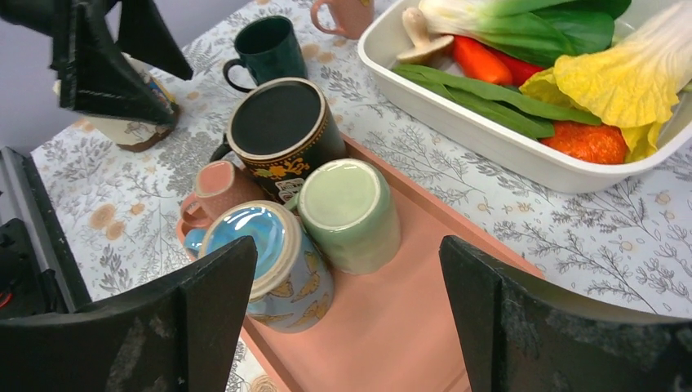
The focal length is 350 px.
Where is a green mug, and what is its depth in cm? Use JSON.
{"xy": [342, 202], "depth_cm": 30.1}
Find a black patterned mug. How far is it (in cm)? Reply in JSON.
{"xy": [281, 135], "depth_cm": 32.5}
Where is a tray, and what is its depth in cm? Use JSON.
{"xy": [380, 346], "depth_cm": 32.0}
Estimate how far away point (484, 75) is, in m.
0.43
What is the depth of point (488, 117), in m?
0.36
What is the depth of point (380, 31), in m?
0.47
